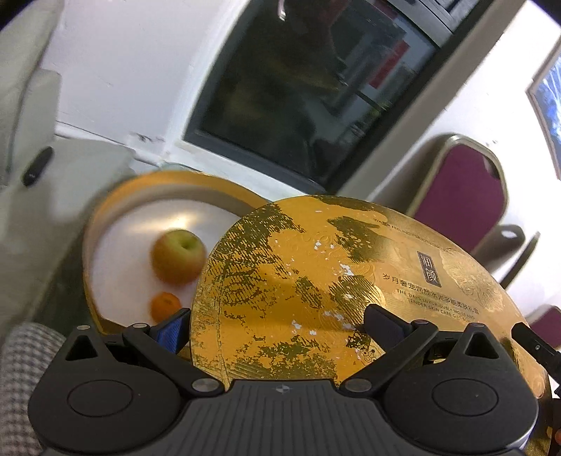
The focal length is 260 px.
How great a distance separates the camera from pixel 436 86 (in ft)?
1.64

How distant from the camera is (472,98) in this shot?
0.44 meters

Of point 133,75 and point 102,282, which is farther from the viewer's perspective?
point 133,75

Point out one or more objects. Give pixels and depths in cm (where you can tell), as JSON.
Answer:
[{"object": "reddish-green apple", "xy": [178, 256], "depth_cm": 30.4}, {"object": "small orange tangerine", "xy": [164, 306], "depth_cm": 28.2}, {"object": "big round gold foil lid", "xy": [333, 280]}]

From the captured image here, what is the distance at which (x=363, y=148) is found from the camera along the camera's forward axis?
0.68 m

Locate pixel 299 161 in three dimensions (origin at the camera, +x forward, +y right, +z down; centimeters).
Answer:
(72.9, 4.3, -24.7)

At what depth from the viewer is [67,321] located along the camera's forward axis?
26.8 cm

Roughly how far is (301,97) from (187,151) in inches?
13.07

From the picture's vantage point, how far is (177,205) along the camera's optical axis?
452 millimetres

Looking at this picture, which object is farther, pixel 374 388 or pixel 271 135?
pixel 271 135

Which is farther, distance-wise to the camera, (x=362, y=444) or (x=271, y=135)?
(x=271, y=135)

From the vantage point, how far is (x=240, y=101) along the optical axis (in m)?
0.59

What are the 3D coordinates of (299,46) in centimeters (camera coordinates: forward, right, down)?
(48.6, 3.3, -47.6)

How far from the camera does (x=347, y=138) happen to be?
2.206ft

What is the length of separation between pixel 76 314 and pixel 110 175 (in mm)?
265

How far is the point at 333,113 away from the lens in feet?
2.04

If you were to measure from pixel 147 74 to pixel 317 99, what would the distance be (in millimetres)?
419

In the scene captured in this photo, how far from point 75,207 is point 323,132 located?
2.024 feet
